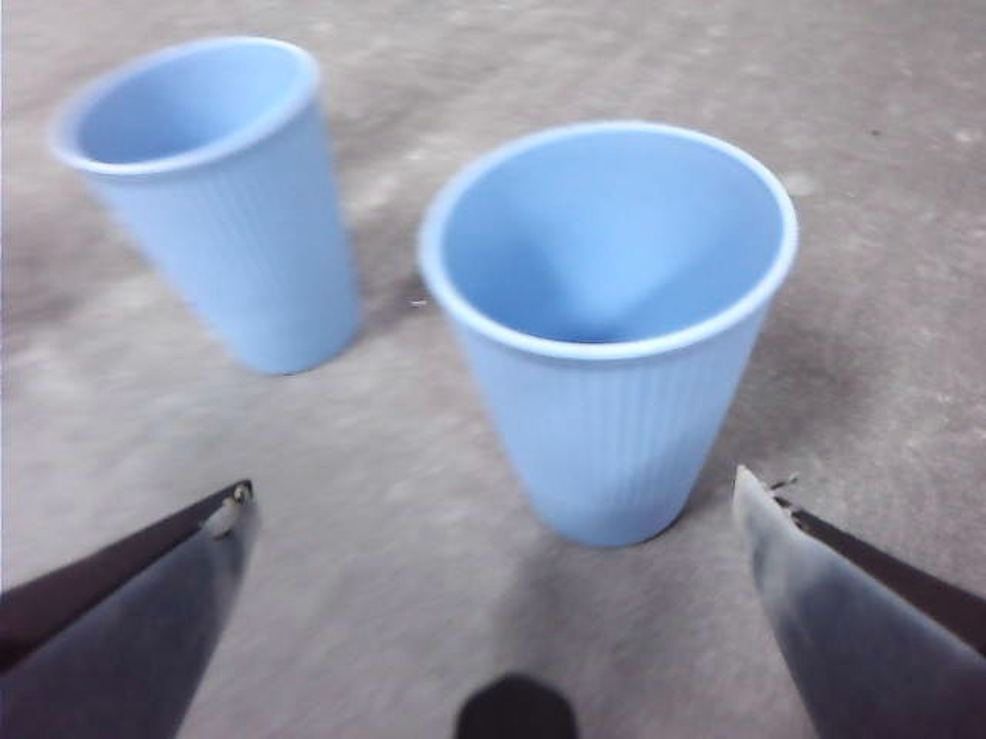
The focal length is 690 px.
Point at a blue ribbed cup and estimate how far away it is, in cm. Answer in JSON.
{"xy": [607, 260], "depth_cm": 20.9}
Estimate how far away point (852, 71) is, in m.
0.379
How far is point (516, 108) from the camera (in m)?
0.399
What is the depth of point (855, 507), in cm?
21.8
